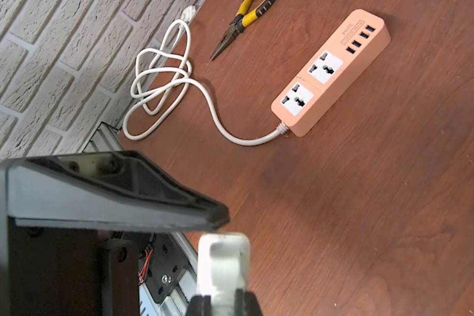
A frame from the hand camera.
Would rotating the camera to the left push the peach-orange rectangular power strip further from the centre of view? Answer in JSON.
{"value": "yes"}
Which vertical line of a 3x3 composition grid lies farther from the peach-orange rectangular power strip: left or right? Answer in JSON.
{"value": "left"}
